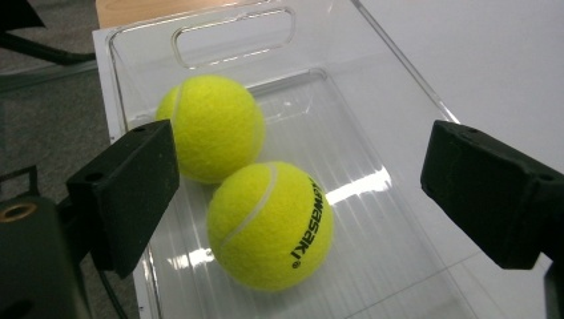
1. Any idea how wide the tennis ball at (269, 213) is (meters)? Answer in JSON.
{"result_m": 0.062}
